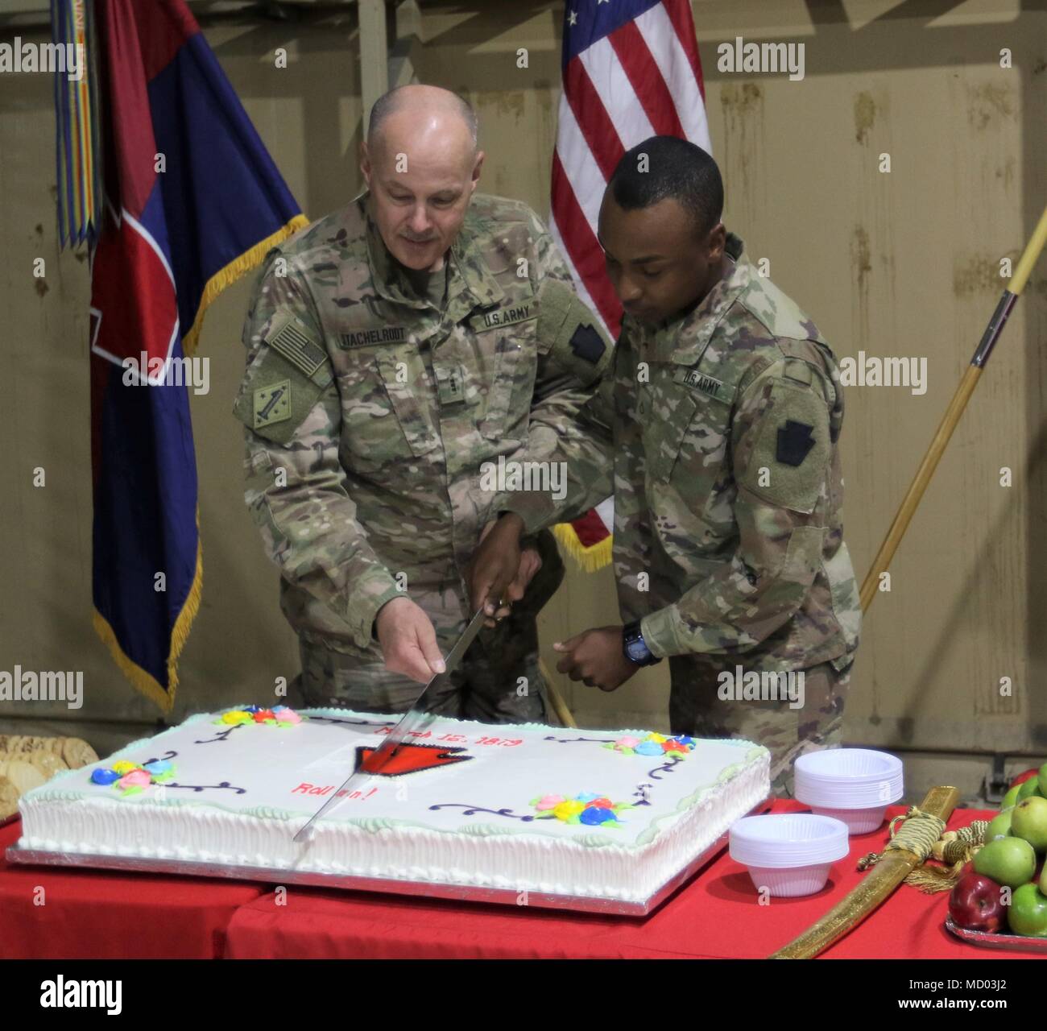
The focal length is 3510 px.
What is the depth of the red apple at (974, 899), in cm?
392.9
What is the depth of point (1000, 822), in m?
4.01
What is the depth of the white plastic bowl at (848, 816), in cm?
426.0
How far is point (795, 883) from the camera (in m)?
4.07
